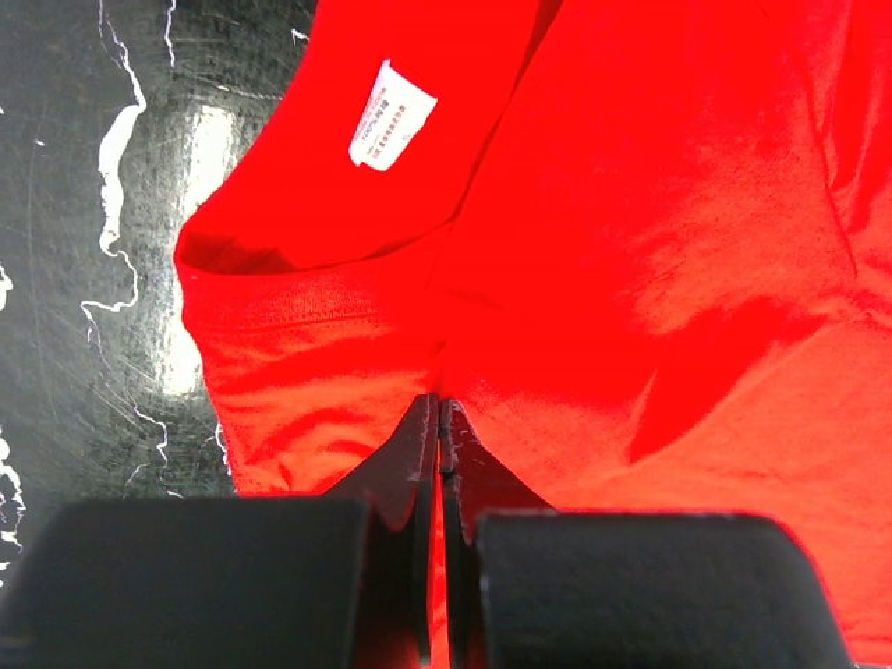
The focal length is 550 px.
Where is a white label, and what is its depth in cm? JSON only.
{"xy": [397, 108], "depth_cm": 14.8}
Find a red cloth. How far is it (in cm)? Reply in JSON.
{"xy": [648, 300], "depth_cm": 22.7}
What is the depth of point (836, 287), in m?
0.227
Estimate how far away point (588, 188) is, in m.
0.196
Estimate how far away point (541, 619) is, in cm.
3.0
